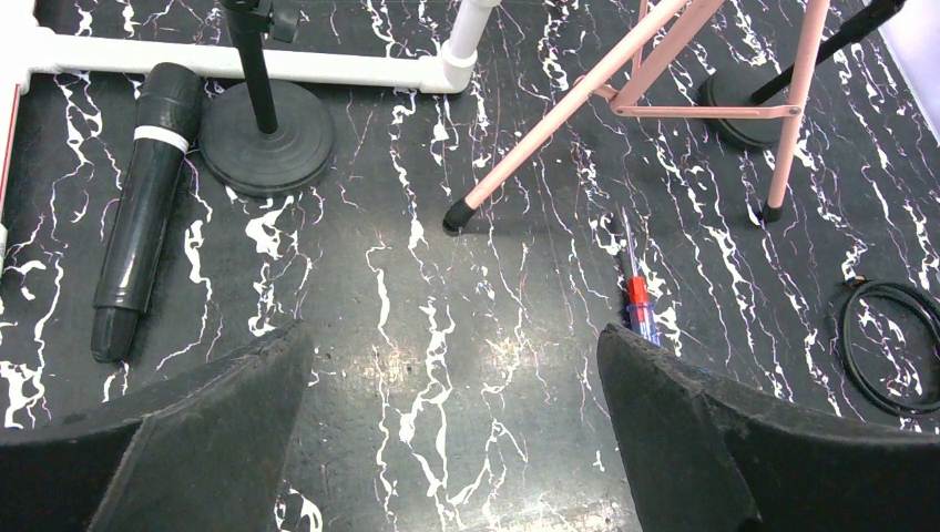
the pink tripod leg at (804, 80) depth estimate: 37.6 cm.
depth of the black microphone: 37.4 cm.
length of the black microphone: 23.4 cm.
